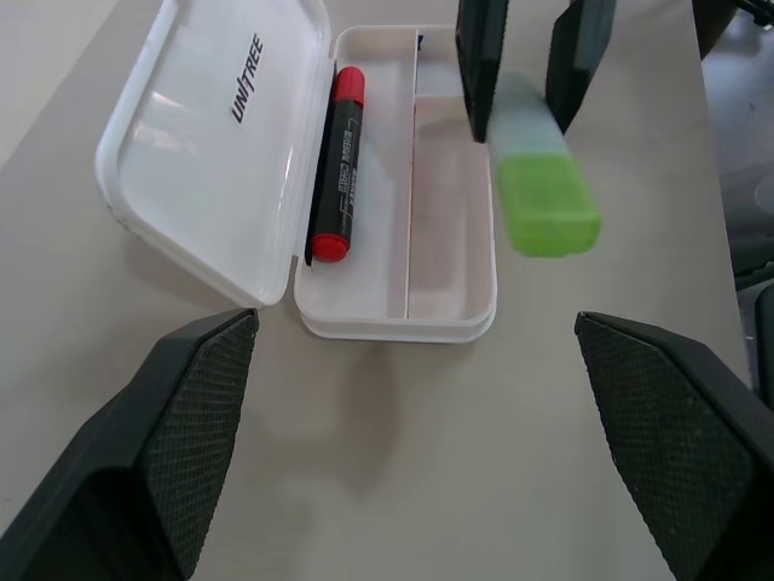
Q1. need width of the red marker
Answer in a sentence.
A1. Edge to edge, the red marker spans 0.6 inches.

